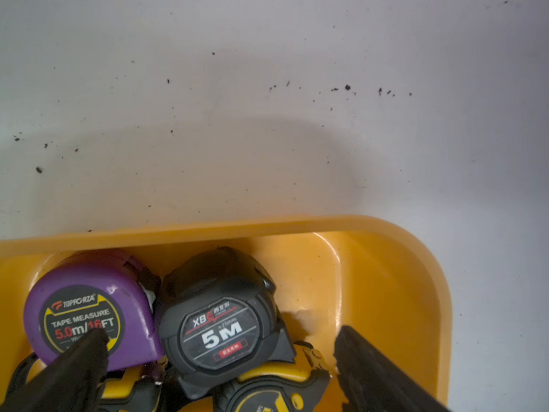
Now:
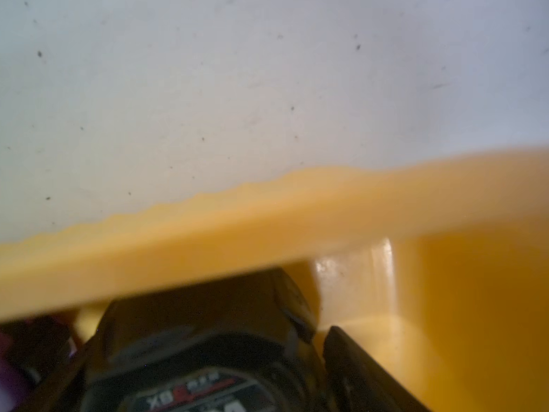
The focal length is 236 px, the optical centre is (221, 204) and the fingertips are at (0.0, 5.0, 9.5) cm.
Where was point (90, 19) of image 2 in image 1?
[202, 121]
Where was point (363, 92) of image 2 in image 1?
[329, 183]
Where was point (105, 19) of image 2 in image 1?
[209, 122]
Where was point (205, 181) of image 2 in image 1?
[244, 212]
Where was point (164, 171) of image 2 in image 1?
[222, 202]
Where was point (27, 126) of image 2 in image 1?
[151, 164]
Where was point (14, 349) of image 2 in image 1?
[139, 279]
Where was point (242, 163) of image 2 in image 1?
[265, 206]
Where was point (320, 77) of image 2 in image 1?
[309, 172]
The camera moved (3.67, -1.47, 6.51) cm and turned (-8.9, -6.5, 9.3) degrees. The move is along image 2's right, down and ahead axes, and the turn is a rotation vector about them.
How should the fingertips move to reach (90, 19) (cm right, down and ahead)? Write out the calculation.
In image 1: (202, 121)
Lens distortion: small
Without the rotation = (202, 121) rotated by (8.9, 6.5, -9.3) degrees = (211, 80)
Disparity in x = 211 - 90 = 121 px
Pixels from centre = 211 - 221 = -10 px
Depth = (focal length * move right - pixels from centre * move ahead) / disparity = (236 * 3.67 - (-10) * 6.51) / 121 = (866.12 - (-65.1)) / 121 = 931.22 / 121 = 7.7 cm
Right of the camera: about -4.3 cm
Down from the camera: about -5.7 cm
Offset = (right, down, depth) - fingertips = (-4.3, -5.7, 7.7) - (0.0, 5.0, 9.5) = (-4.3, -10.7, -1.8) cm
Between the fingers? no
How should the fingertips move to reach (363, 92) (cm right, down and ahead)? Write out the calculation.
In image 1: (329, 183)
Lens distortion: small, but non-square pixels can throw off triangulation
Depth: about 7.9 cm
Right of the camera: about 4.7 cm
Down from the camera: about -3.5 cm
Offset = (right, down, depth) - fingertips = (4.7, -3.5, 7.9) - (0.0, 5.0, 9.5) = (4.7, -8.5, -1.6) cm
Between the fingers? no
